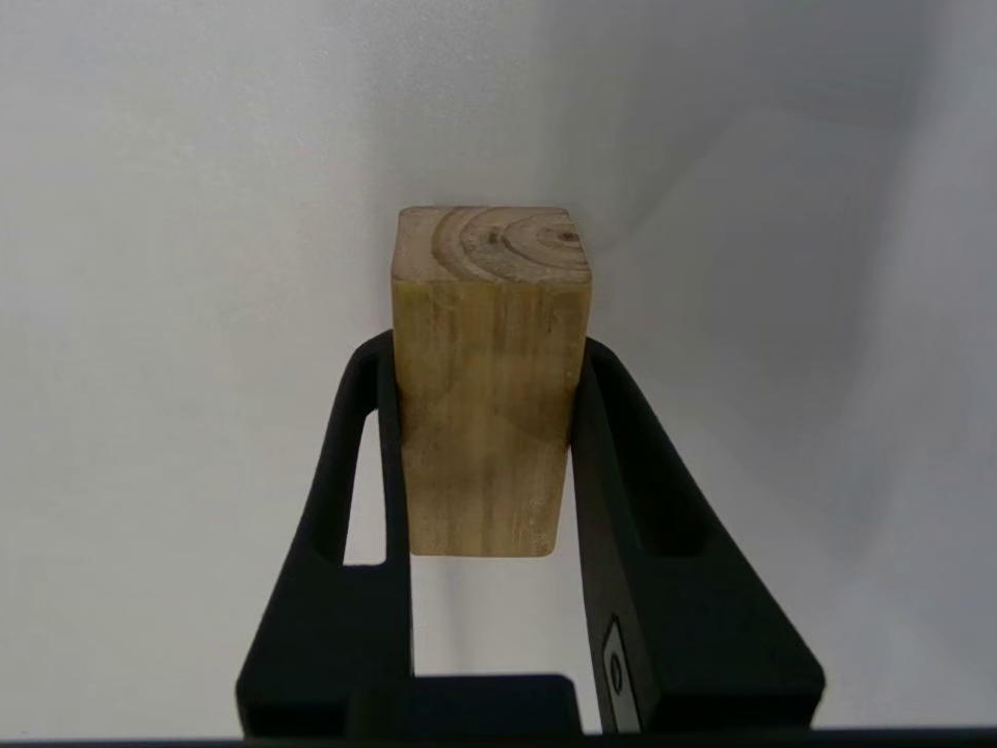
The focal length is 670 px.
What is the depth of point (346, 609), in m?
0.071
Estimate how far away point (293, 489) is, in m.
0.175
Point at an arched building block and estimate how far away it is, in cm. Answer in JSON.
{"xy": [491, 383], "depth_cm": 10.7}
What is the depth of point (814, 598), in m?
0.164
